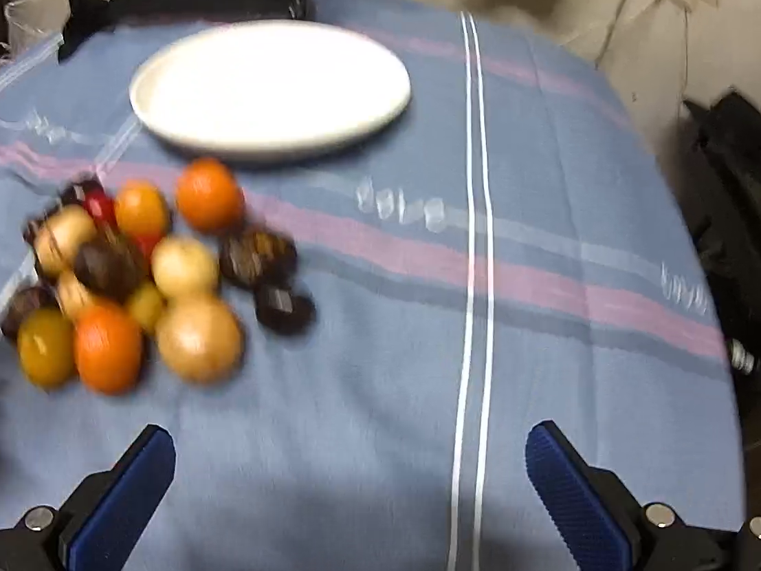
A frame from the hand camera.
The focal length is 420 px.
Relative to the dark fruit near (287, 311), is the white plate near (256, 91) farther from or closer to the camera?
Answer: Farther
For a robot that picked up the blue cloth near (351, 501), which way would it carry it to reach the smooth yellow-brown round fruit near (46, 336), left or right in the frame?
Answer: Left
With the smooth yellow-brown round fruit near (46, 336) as the goal, is the required motion of the white plate near (256, 91) to the left or to the right in the image?
Answer: Left
The gripper's maximum opening is 5 centimeters. Is the dark fruit near (287, 311) narrow enough to go between the fingers?
Answer: Yes
In relation to the smooth yellow-brown round fruit near (46, 336), is the dark fruit near (287, 311) right or left in the image?
Answer: Right
Up or down in the image: which way must the blue cloth near (351, 501) move to reach the dark fruit near (287, 311)?
Answer: Up
Imagine the robot picked up the smooth yellow-brown round fruit near (46, 336) and placed it at the white plate near (256, 91). Would it have moved the object closer to the camera or farther from the camera?
Answer: Farther
